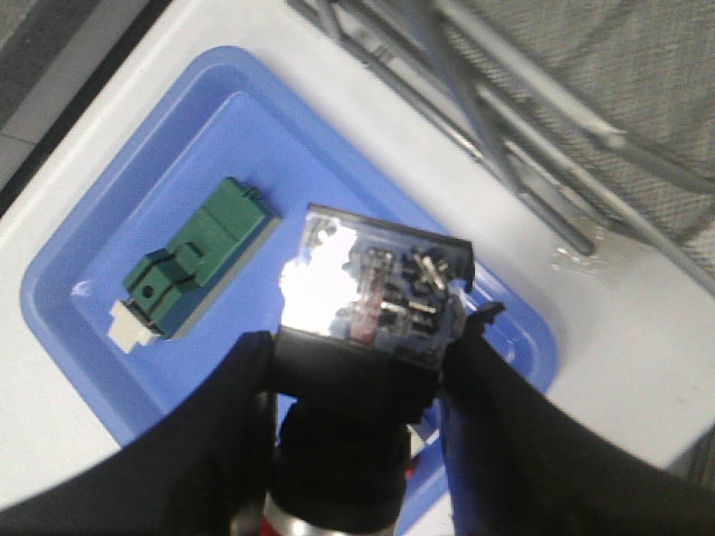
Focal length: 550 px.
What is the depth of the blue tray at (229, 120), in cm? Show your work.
True span ~ 25.5 cm
Opposite edges: (49, 354), (336, 133)
Span in pixels = sqrt((336 - 49)**2 + (354 - 133)**2) = 362 px
Distance = focal length * true span / span in pixels = 550 * 25.5 / 362 = 38.7 cm
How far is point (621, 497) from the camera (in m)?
0.056
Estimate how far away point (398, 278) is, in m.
0.106
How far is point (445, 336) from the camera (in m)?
0.104
